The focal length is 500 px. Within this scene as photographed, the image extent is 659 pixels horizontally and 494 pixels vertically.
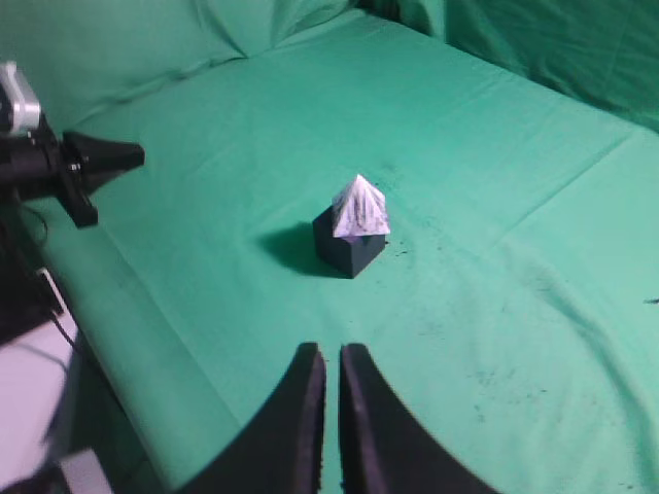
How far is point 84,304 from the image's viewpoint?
585 millimetres

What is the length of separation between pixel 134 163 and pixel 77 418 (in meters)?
0.285

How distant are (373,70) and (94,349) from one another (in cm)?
64.7

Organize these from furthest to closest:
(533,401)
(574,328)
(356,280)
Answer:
1. (356,280)
2. (574,328)
3. (533,401)

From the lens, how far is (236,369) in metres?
0.510

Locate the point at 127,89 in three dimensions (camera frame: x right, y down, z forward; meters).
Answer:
(-0.352, -0.240, 0.874)

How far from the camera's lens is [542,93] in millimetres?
813

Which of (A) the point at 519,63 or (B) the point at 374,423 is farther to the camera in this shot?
(A) the point at 519,63

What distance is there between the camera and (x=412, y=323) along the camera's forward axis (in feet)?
1.745

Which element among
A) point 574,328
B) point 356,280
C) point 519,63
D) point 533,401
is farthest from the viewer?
point 519,63

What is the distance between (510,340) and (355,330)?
156 mm

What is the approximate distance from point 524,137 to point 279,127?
372 millimetres

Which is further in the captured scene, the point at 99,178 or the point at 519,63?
the point at 519,63

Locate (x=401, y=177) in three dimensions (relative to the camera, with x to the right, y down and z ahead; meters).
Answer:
(0.096, -0.071, 0.699)

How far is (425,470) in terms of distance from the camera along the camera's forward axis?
68 mm

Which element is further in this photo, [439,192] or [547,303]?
[439,192]

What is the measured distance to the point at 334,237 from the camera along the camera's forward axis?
0.546 m

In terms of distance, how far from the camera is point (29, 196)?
49.1cm

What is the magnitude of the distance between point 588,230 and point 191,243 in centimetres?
48.3

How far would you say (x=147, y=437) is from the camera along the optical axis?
1.547 ft

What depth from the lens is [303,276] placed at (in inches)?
23.14

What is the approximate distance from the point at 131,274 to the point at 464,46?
72.1 cm

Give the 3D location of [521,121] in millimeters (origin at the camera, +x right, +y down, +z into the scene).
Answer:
(285, -160, 764)
